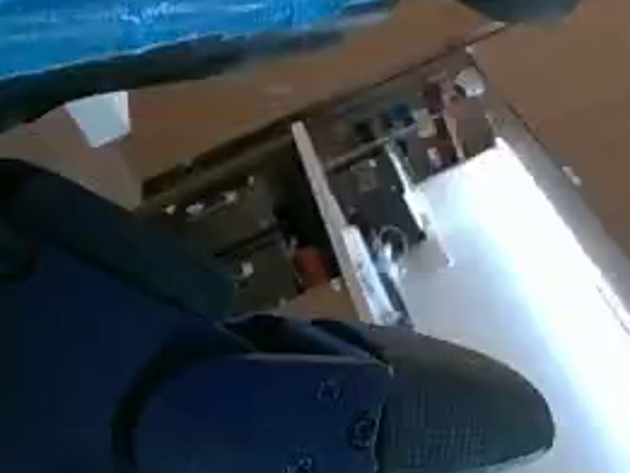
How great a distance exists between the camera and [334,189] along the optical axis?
343.8cm

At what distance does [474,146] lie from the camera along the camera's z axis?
3519mm

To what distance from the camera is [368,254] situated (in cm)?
308.8

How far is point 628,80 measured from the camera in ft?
10.383

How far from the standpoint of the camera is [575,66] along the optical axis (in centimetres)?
333.9

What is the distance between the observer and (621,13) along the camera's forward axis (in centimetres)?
346.0

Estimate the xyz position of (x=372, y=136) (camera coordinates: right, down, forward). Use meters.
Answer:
(0.232, -0.393, 3.698)

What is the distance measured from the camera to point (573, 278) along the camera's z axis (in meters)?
2.826

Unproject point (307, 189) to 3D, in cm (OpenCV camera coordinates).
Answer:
(-2.0, -16.8, 336.9)

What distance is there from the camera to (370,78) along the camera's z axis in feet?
12.211

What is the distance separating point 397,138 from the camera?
3631 millimetres
